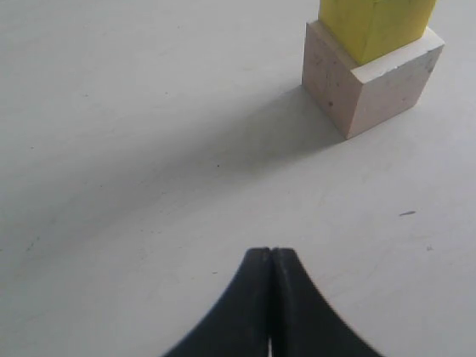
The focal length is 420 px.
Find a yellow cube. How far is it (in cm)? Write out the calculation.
Position in the image: (372, 25)
Opposite edges: (324, 23), (426, 23)
Apparent size = 426 - 324 = 102 px
True size ≈ 7.7 cm
Distance = focal length × true size / apparent size = 420 × 7.7 / 102 = 31.7 cm
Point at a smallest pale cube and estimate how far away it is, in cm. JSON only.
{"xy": [361, 97], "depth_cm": 32.9}
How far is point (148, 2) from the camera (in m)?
0.471
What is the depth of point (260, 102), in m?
0.403
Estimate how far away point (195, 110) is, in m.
0.399
